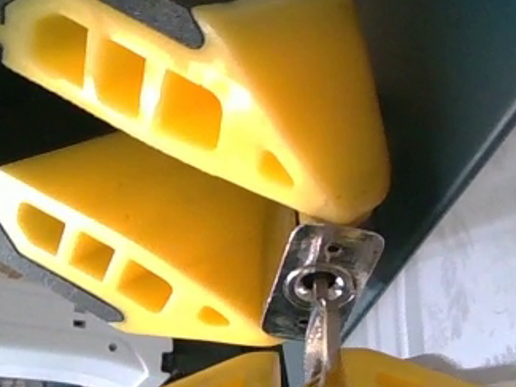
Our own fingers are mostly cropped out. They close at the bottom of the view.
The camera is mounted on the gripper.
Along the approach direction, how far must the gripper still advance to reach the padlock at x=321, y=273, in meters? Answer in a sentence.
Along the gripper's pointing direction, the padlock at x=321, y=273 lies ahead of the fingertips by 0.014 meters.

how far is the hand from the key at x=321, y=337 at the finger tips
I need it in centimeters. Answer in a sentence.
The key at x=321, y=337 is located 0.6 centimeters from the end effector's fingertips.

